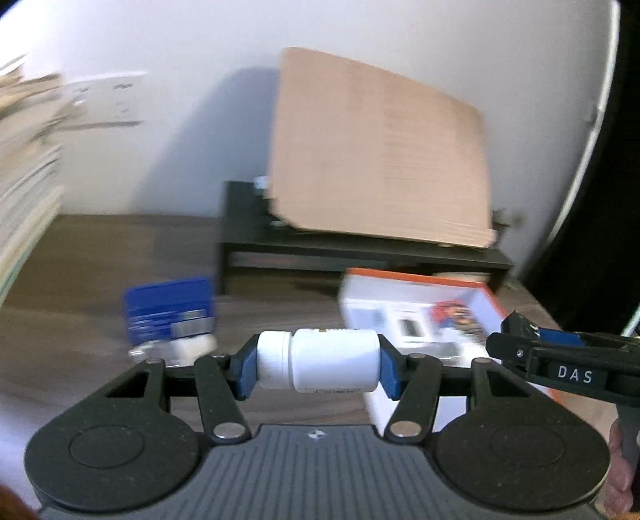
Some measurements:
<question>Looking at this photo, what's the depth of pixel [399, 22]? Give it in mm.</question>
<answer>about 365 millimetres</answer>
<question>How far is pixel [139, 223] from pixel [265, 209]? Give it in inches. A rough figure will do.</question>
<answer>about 10 inches</answer>
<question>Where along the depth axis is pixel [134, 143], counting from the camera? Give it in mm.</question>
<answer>about 393 millimetres</answer>
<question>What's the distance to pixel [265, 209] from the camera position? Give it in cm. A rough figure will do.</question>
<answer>about 34 centimetres</answer>
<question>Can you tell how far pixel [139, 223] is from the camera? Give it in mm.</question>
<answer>about 436 millimetres</answer>
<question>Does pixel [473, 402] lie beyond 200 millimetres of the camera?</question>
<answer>no</answer>
